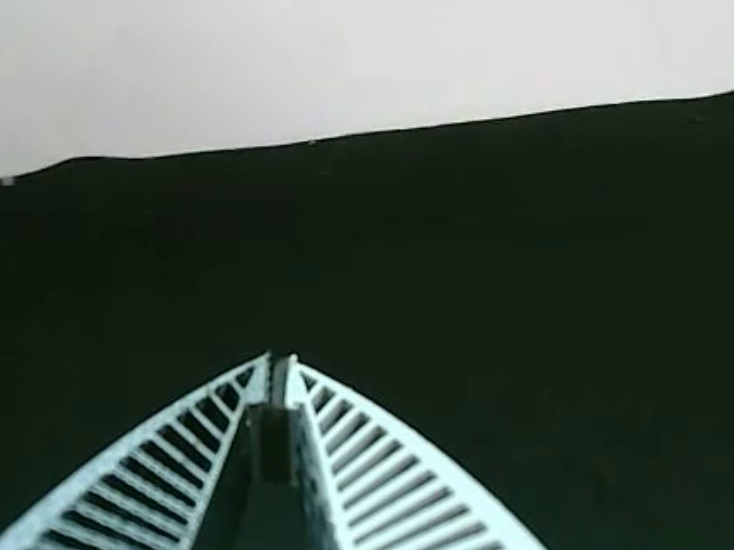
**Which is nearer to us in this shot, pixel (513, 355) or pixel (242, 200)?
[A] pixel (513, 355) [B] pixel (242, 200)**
[A] pixel (513, 355)

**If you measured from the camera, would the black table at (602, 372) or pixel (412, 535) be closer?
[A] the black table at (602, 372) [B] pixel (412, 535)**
[B] pixel (412, 535)

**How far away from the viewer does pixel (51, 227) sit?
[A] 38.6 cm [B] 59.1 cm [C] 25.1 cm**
[A] 38.6 cm

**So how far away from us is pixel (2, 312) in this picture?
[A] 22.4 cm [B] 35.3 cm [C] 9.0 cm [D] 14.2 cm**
[B] 35.3 cm

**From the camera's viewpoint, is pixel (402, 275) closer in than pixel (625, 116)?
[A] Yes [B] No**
[A] Yes

